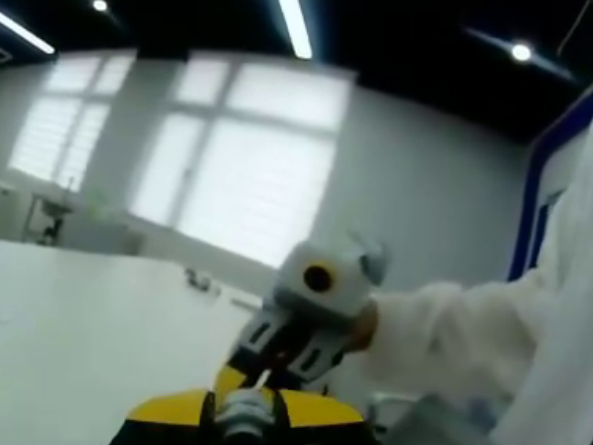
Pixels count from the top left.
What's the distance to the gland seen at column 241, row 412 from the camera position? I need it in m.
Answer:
0.09 meters
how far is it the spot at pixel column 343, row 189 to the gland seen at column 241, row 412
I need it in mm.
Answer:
2423 millimeters
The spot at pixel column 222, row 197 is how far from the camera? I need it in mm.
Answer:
2563 millimeters
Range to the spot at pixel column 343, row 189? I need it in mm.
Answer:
2465 millimeters
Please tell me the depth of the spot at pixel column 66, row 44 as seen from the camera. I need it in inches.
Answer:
115 inches
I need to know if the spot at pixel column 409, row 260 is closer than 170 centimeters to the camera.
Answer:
Nope
